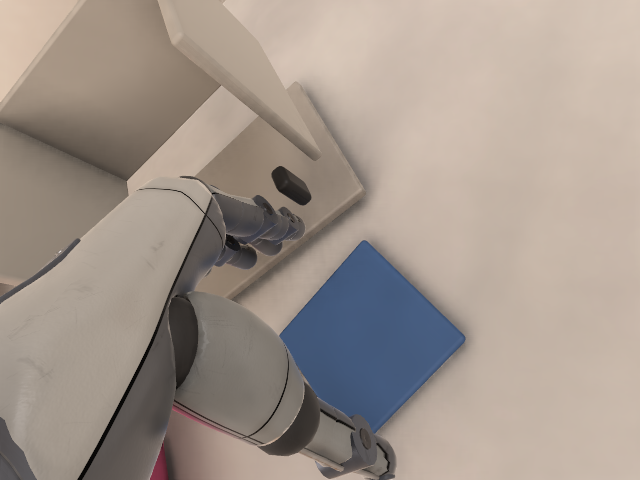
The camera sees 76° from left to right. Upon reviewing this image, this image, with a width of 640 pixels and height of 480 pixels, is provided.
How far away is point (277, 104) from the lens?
19.4 cm

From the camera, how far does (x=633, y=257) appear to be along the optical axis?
0.553 feet

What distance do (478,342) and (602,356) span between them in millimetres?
47

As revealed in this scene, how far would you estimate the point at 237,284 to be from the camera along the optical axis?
0.273 metres

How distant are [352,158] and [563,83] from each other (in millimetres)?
121

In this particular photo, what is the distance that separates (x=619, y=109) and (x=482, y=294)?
4.13 inches

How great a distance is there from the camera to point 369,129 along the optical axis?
268 millimetres

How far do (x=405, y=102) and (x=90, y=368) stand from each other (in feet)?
0.775

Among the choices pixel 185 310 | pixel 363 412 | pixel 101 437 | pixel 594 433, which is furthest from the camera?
pixel 363 412

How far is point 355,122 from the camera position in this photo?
27.7cm

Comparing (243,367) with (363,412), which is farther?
(363,412)

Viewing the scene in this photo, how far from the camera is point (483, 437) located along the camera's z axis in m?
0.178

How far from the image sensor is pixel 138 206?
11.3 cm

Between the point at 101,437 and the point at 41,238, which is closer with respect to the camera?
the point at 101,437

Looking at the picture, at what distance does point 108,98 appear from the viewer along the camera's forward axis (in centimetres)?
26.2

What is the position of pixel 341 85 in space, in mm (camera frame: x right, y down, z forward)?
(15, -111, 295)

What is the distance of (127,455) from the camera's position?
0.233 ft

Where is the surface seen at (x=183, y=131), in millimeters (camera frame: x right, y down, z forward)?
(-132, -105, 397)

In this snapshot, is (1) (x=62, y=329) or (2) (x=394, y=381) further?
(2) (x=394, y=381)

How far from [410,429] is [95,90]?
0.870 ft

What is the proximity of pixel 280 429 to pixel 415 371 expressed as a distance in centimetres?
10.5

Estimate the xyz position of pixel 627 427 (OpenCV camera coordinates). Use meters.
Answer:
(0.115, 0.070, 0.153)

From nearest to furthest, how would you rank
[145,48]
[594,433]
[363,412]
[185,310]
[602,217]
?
[185,310] < [594,433] < [602,217] < [363,412] < [145,48]
